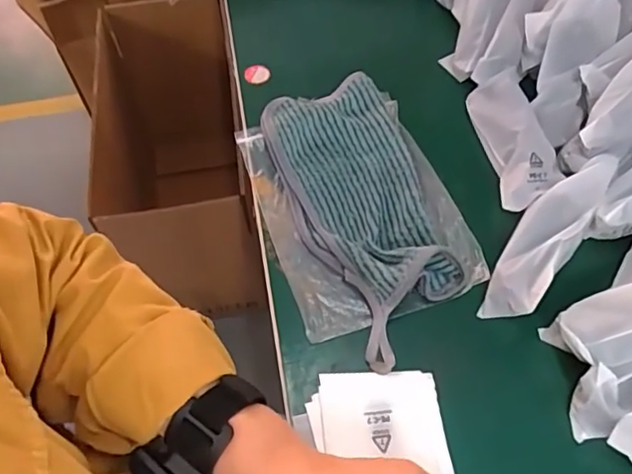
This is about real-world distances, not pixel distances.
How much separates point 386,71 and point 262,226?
0.795ft

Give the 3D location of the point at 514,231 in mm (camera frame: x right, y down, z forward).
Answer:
(151, -4, 431)

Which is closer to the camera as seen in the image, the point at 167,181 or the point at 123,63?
the point at 123,63

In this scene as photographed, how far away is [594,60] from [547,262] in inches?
7.62

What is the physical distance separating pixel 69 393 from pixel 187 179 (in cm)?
114.9

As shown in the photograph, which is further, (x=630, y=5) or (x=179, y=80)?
(x=179, y=80)

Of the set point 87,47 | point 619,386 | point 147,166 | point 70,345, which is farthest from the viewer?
point 147,166

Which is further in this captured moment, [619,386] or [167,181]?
[167,181]

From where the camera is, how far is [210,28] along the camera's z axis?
1.20 meters

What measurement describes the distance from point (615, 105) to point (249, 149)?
11.49 inches

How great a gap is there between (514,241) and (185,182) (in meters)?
1.13

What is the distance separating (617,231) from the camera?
1.401 feet

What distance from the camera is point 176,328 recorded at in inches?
13.24

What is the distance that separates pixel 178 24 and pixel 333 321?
984 millimetres

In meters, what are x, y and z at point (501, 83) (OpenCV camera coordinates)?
(0.162, -0.134, 0.494)

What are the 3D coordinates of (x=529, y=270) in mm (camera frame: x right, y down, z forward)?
(151, 24, 399)

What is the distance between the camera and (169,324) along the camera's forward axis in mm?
336

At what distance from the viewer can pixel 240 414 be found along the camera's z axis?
30.9 centimetres

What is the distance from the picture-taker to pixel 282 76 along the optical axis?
23.18 inches

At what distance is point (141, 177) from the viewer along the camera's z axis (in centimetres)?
143.0

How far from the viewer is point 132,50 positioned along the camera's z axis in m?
1.25

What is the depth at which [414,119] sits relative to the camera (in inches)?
21.71

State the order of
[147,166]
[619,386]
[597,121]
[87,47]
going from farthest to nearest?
[147,166] → [87,47] → [597,121] → [619,386]
